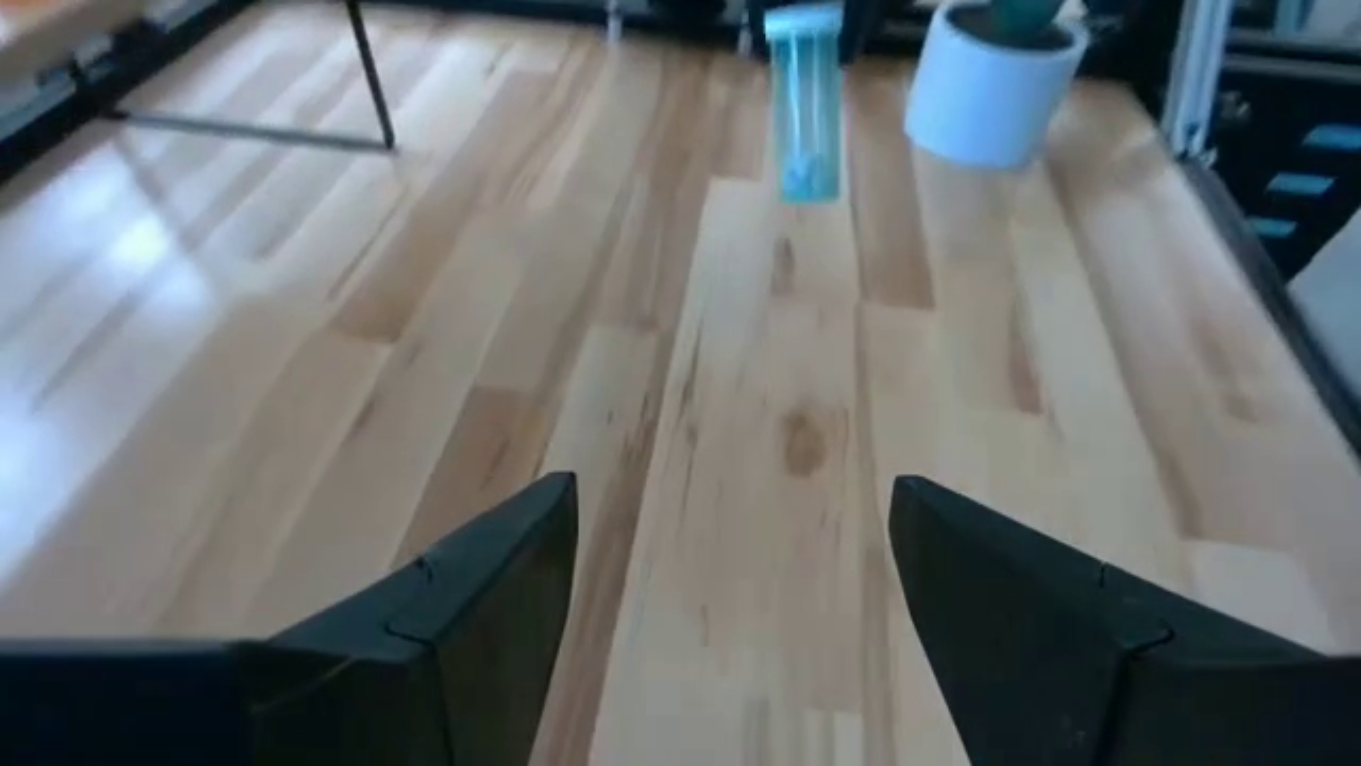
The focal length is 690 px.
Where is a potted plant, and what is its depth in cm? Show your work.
Pixel: (1000, 54)
Edges: (923, 54), (1061, 97)
Size in the image = sqrt((1061 - 923)**2 + (97 - 54)**2) = 145 px
Physical size ~ 9.1 cm
Depth = focal length * physical size / size in the image = 690 * 9.1 / 145 = 43.3 cm
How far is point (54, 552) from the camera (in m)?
0.258
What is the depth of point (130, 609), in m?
0.246
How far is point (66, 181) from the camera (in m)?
0.406
